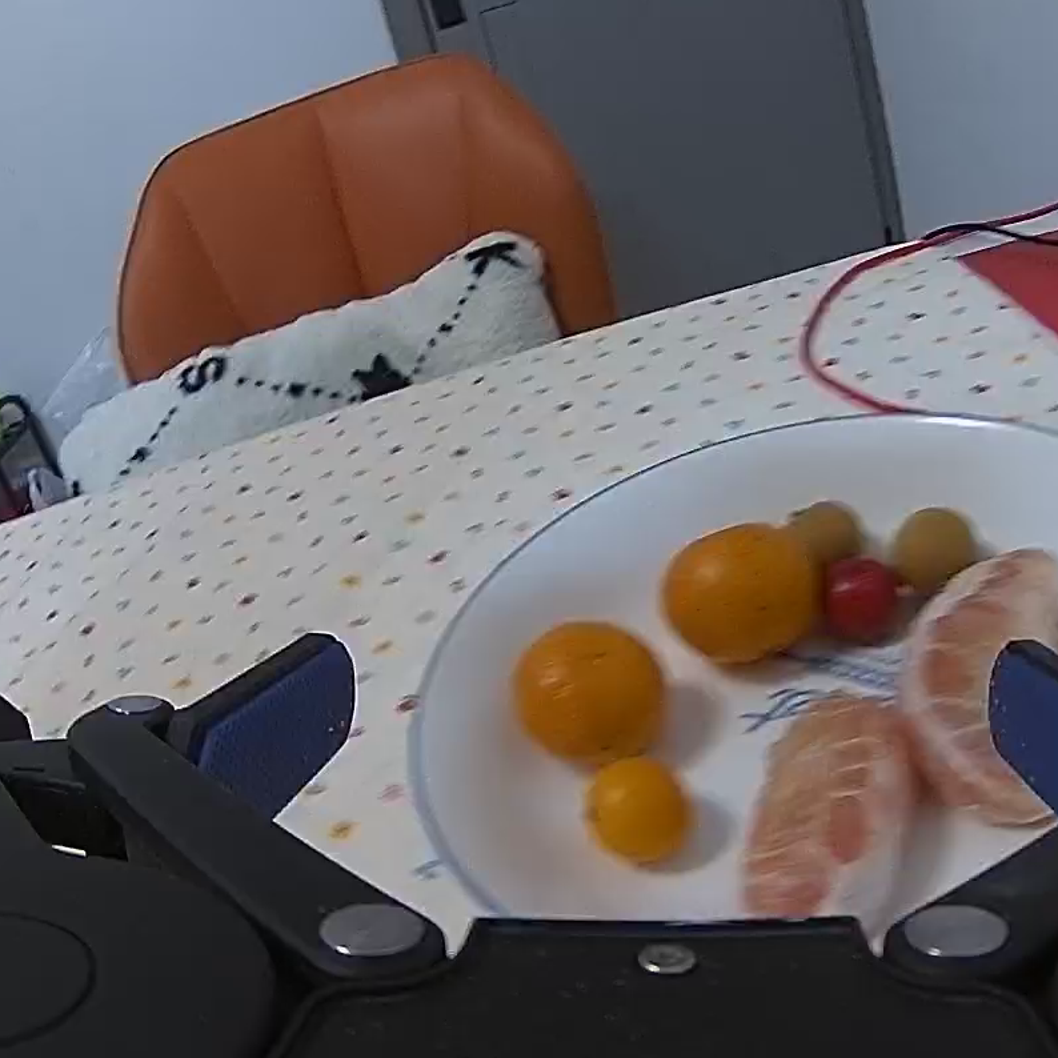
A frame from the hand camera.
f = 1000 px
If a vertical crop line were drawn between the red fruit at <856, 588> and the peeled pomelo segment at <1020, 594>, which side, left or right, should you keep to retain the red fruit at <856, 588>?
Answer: Left.
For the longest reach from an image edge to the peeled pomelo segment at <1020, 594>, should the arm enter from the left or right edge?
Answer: Left.
